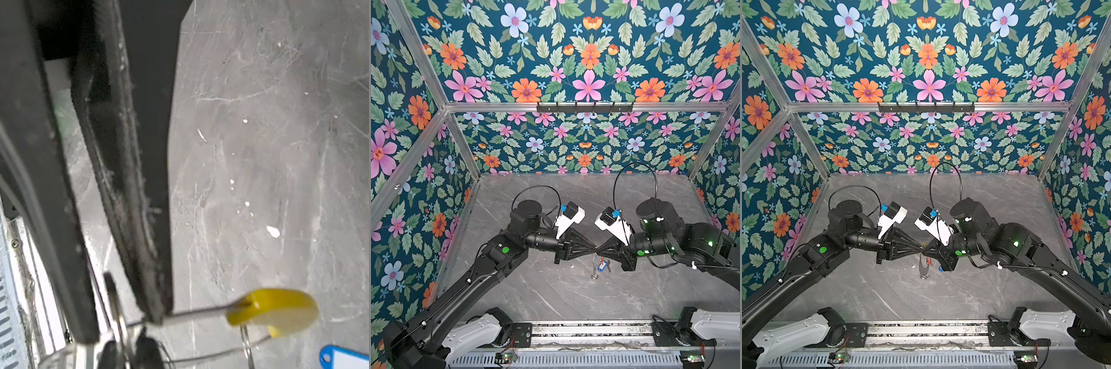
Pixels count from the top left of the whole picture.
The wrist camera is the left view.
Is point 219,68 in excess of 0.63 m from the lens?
no
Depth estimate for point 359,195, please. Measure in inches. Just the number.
16.9
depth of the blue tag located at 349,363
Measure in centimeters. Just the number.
38.7
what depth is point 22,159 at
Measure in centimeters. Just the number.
7.3
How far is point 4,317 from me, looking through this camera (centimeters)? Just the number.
43.6
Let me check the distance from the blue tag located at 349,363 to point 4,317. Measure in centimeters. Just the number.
33.7
